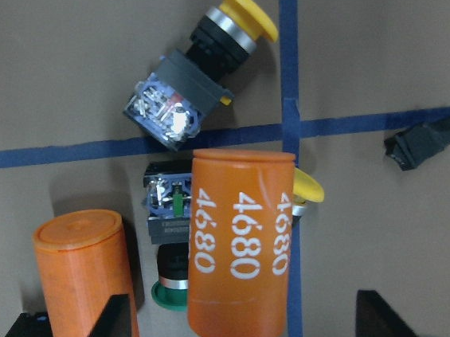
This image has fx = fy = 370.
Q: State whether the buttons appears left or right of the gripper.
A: Left.
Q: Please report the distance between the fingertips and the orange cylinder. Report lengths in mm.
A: Roughly 30 mm.
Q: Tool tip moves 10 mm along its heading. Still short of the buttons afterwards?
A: Yes.
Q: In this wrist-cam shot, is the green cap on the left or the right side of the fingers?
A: Left.
